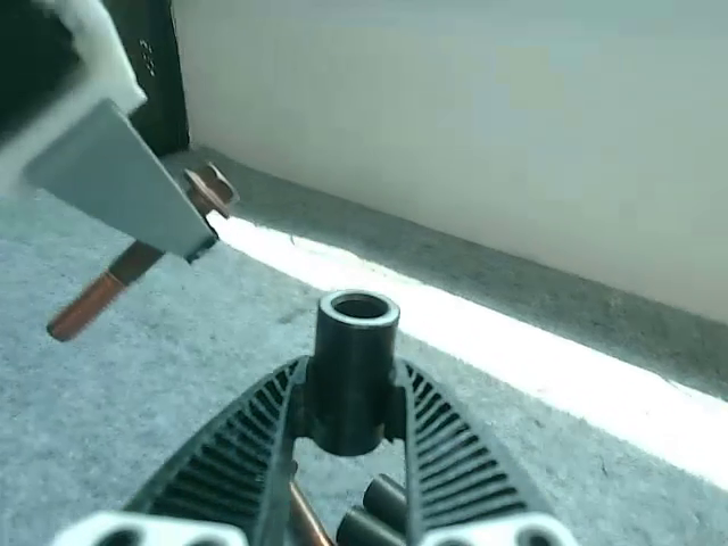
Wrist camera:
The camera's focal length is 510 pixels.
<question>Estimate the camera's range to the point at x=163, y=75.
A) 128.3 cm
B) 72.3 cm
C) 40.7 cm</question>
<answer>B</answer>
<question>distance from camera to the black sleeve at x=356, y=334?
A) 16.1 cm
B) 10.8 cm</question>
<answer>B</answer>
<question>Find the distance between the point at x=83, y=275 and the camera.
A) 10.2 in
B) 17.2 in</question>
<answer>B</answer>
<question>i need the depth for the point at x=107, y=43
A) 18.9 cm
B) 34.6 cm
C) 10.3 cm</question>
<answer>C</answer>
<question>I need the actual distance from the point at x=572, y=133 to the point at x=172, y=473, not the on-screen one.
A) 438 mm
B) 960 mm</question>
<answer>A</answer>
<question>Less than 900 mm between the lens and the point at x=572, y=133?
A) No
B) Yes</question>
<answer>B</answer>
